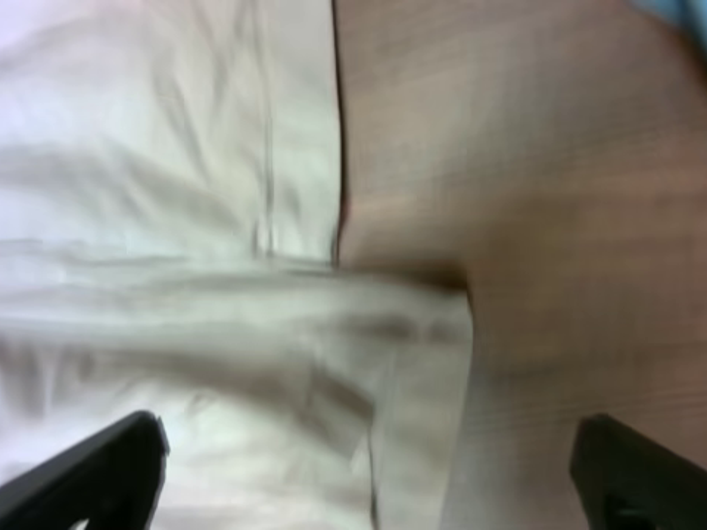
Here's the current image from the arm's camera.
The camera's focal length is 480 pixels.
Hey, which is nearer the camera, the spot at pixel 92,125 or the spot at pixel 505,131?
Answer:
spot at pixel 505,131
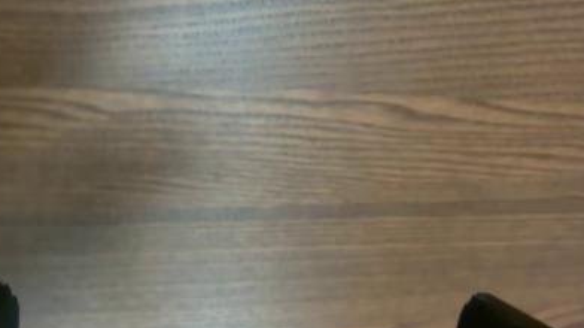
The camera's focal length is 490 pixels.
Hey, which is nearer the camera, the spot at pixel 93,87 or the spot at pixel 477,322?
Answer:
spot at pixel 477,322
